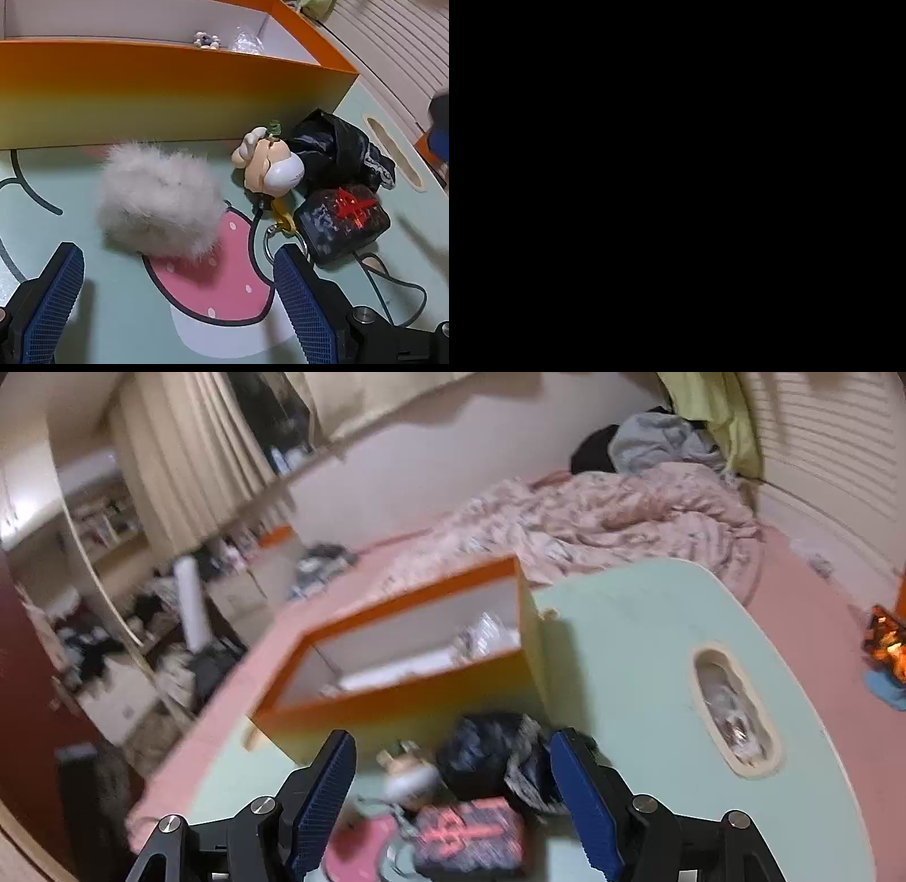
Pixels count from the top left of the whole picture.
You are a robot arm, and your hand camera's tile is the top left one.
What's the camera-distance offset of the spot at pixel (381,42) beyond the cartoon figure keychain @ (270,164)? My estimate is 685 mm.
What depth does the camera see the white fluffy ball @ (157,204) at? It's about 127 mm away.
How far into the scene is the orange box @ (157,94), counting from the camera? Depth: 165 mm.
Need to know if the spot at pixel (217,146) is further from the camera than the spot at pixel (204,94). Answer yes or no. Yes.
Is the spot at pixel (202,238) in front of the spot at pixel (425,81), as seen from the camera? Answer yes or no. Yes.
The spot at pixel (37,230) — depth? Depth: 133 mm.
Compute the depth of the spot at pixel (188,137) in camera coordinates. 204 mm or so.
how far between the orange box @ (157,94) and the cartoon figure keychain @ (270,164) Approximately 69 mm.
